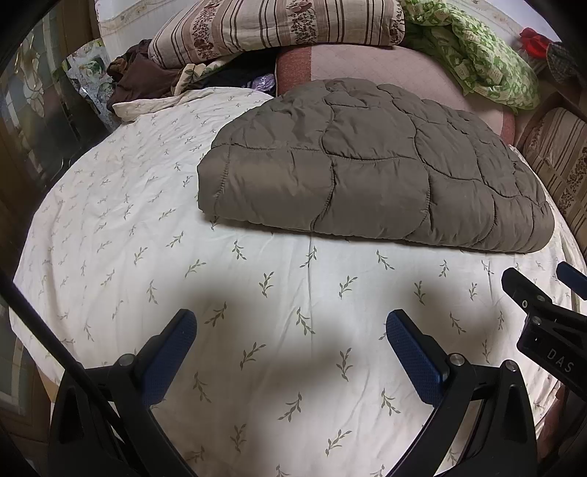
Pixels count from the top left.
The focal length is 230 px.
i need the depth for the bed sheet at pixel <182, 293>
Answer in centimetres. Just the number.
20.0
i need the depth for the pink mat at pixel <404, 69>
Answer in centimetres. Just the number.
41.0
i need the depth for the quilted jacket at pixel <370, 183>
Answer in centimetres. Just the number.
18.4
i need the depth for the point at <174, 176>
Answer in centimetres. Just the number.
31.7
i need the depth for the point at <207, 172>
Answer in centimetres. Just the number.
19.9
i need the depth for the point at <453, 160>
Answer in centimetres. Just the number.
18.3
